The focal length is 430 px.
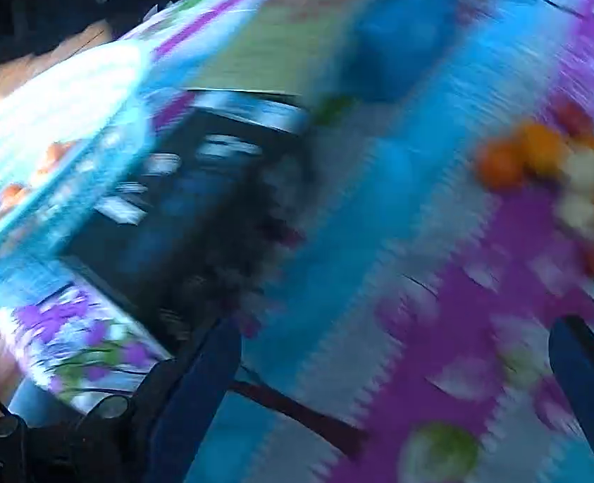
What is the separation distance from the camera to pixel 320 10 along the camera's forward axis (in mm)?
336

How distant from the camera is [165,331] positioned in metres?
0.246

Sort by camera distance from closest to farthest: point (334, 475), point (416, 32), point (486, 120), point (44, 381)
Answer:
point (334, 475)
point (44, 381)
point (486, 120)
point (416, 32)

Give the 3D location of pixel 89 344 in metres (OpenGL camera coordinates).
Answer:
(-0.169, -0.083, -0.312)

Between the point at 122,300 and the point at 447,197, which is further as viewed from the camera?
the point at 447,197

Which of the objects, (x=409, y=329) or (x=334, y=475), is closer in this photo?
(x=334, y=475)

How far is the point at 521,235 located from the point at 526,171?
0.176ft

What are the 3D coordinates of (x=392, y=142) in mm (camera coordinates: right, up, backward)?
(83, 87, -365)

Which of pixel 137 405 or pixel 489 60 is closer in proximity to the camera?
pixel 137 405

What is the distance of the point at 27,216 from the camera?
0.254 m

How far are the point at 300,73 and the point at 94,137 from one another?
159 millimetres

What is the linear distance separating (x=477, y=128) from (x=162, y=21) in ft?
2.235

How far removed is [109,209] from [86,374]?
4.91 inches

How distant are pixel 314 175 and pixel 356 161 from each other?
0.147 feet

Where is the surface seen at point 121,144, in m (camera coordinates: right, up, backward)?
(-0.146, 0.074, -0.327)

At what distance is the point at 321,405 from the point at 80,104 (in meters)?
0.467

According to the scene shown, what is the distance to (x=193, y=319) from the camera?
261 mm

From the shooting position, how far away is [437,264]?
11.20 inches

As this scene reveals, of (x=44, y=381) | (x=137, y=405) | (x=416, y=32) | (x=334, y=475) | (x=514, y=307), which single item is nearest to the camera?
(x=137, y=405)

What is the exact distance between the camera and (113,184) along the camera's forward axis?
0.292m

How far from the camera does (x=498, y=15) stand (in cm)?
46.4

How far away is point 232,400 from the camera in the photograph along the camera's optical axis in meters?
0.264

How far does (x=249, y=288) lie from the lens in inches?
12.17
